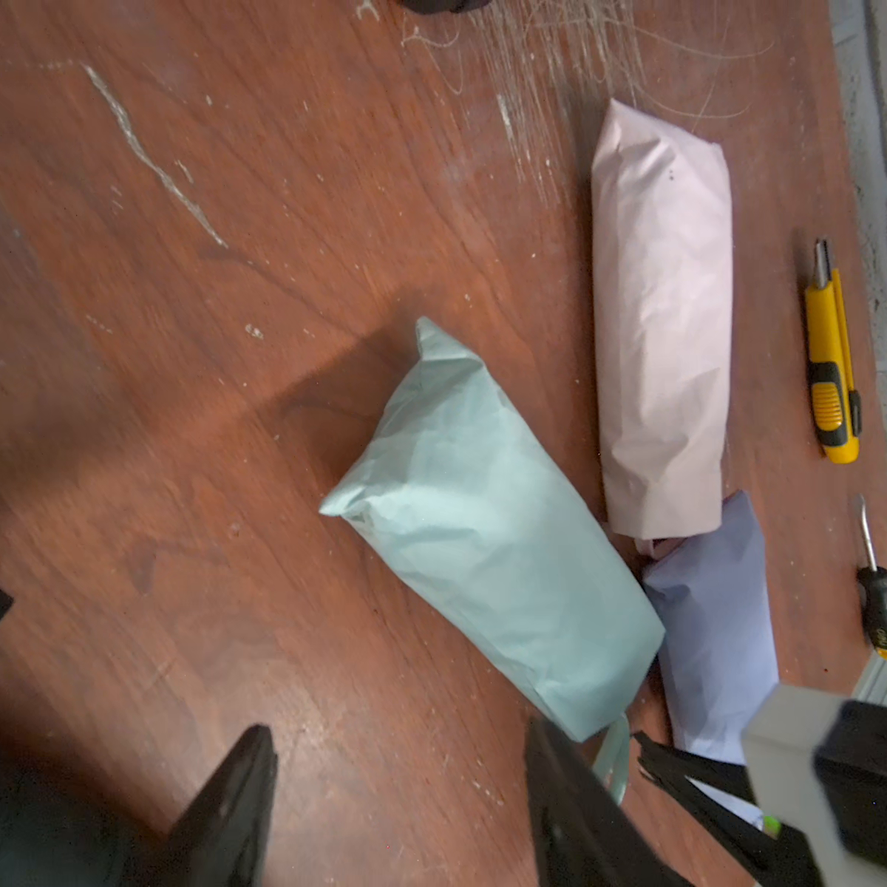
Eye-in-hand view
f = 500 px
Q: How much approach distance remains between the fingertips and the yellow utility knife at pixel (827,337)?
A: 28.1cm
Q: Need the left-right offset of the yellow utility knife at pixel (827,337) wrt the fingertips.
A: right: 29.4cm
